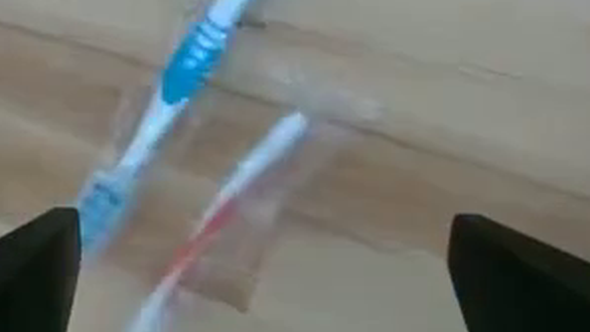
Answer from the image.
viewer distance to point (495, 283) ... 9.7 cm
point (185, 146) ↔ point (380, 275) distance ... 8.5 cm
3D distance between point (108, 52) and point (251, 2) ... 5.8 cm
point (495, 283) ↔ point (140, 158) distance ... 16.9 cm
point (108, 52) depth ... 23.5 cm
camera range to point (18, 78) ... 24.0 cm
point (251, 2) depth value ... 22.5 cm
